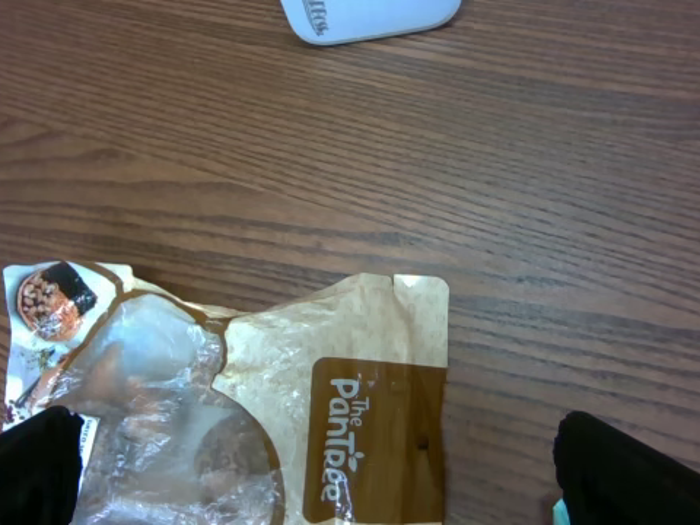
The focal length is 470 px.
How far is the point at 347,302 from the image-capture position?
0.22 meters

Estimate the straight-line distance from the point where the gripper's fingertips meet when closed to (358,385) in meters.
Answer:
0.12

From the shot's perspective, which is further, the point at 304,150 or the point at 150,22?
the point at 150,22

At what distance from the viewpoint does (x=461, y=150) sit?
244 mm

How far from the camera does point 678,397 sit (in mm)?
212

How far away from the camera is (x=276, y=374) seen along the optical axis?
209 millimetres

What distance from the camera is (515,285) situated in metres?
0.23

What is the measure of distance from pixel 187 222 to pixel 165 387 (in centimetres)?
9.2

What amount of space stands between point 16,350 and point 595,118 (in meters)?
0.32

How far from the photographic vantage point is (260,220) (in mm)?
258

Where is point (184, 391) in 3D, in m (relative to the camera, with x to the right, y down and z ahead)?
(-0.079, 0.062, 0.223)

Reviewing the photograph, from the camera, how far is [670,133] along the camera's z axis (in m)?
0.23

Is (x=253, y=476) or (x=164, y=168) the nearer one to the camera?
(x=253, y=476)

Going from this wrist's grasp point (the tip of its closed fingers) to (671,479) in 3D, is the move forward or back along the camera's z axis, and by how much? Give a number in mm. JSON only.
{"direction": "back", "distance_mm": 26}

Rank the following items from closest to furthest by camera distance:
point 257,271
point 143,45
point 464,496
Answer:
1. point 464,496
2. point 257,271
3. point 143,45

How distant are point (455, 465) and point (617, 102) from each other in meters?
0.19

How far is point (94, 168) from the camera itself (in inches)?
11.11

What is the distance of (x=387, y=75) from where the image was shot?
257mm

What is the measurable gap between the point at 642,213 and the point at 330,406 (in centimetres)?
16.9

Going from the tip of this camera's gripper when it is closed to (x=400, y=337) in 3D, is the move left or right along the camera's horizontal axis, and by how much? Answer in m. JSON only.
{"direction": "right", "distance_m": 0.027}

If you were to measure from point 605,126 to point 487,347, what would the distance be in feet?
0.40

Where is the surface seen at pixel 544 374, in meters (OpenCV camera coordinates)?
(0.090, 0.052, 0.223)

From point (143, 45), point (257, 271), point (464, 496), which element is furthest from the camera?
point (143, 45)

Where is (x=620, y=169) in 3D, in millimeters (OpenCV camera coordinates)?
(128, -44, 229)

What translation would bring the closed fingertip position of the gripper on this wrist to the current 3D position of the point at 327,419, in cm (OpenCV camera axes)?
(-0.6, 3.3, 10.8)

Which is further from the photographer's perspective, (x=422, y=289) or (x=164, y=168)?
(x=164, y=168)

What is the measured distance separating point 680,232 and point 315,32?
8.04 inches
